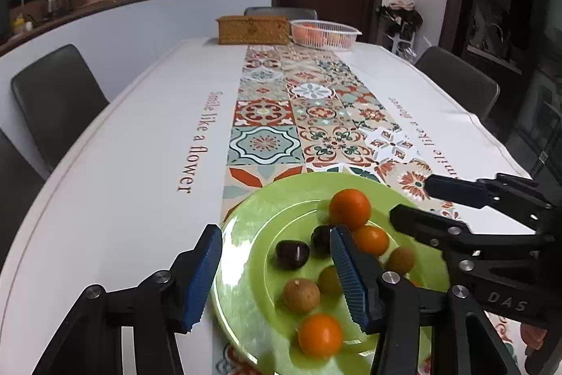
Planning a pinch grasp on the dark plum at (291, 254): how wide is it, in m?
0.028
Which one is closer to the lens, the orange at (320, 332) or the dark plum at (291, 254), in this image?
orange
